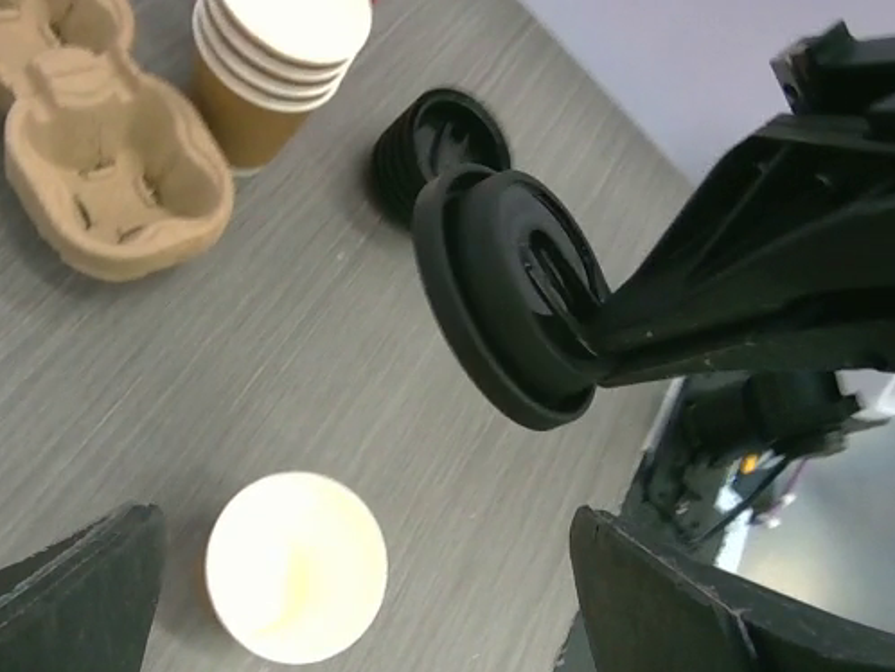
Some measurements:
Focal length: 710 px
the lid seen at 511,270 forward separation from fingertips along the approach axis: 2.9 inches
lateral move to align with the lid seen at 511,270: right by 1.5 inches
